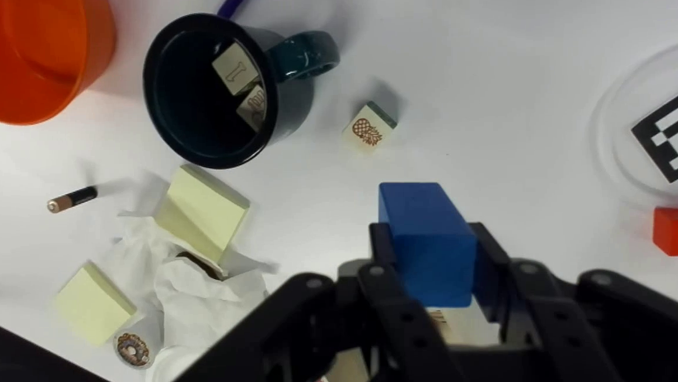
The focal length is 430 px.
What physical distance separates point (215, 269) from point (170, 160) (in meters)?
0.119

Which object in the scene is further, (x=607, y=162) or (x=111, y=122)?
(x=111, y=122)

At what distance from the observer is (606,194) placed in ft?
1.114

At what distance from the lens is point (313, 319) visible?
0.111m

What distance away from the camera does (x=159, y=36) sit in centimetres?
30.7

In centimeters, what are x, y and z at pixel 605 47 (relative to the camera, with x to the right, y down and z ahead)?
(19.6, -10.5, 31.0)

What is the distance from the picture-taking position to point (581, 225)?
35.2 centimetres

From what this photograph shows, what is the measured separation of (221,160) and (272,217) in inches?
4.55

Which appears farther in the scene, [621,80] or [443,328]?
[443,328]

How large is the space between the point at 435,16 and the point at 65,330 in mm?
560

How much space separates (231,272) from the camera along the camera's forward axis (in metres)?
0.456

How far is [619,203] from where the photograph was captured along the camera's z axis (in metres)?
0.339

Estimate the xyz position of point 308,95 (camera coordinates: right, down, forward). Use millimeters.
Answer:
(-26, -83, 375)

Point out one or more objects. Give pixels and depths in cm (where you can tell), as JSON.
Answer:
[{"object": "bowl", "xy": [33, 46], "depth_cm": 43.0}, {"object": "clear disc", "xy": [623, 106]}, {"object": "bench", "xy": [307, 215], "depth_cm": 41.8}, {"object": "pineapple cube", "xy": [368, 129], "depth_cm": 34.8}, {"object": "blue block", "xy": [430, 242], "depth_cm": 14.7}, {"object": "battery", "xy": [72, 198], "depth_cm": 43.5}]

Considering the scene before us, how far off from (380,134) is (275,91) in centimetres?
9.5

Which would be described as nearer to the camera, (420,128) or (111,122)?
(420,128)

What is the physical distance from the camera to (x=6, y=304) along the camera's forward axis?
558mm

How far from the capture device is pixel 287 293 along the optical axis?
0.114 m
